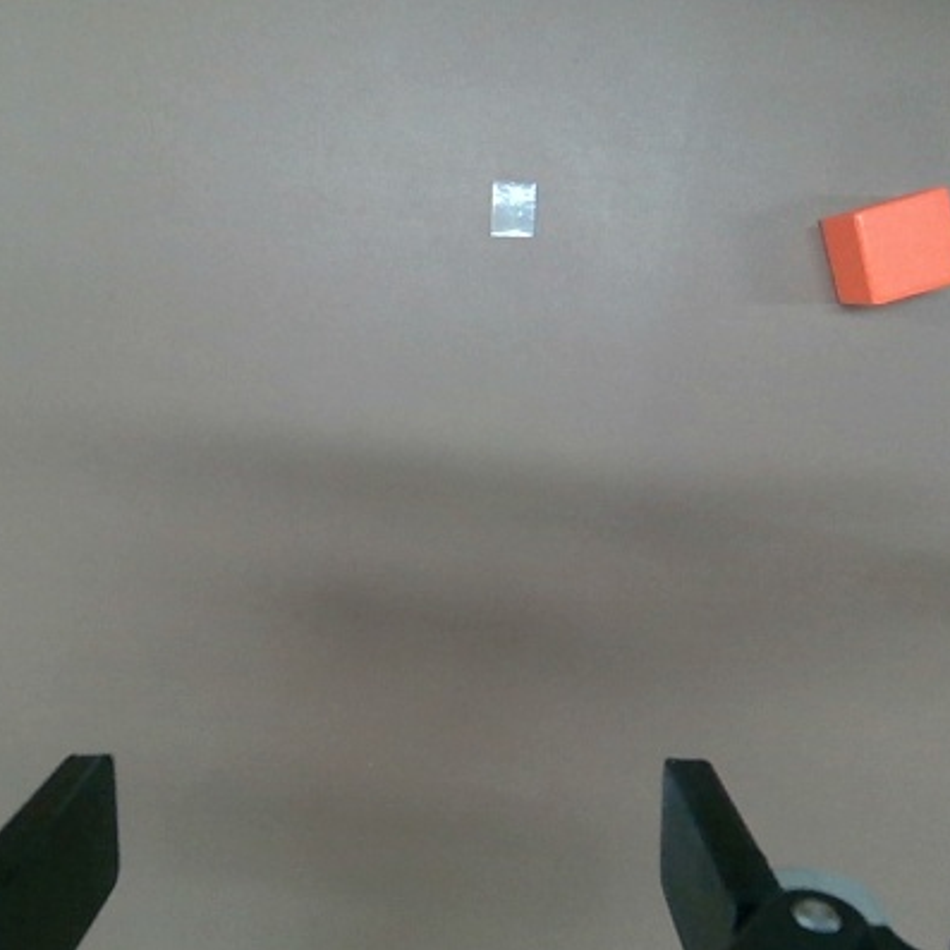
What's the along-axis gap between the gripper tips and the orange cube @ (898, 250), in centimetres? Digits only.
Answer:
32.1
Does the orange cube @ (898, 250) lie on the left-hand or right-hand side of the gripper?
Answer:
right
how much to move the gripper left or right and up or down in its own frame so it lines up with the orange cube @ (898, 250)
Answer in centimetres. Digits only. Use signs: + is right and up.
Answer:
[24.0, 12.6]
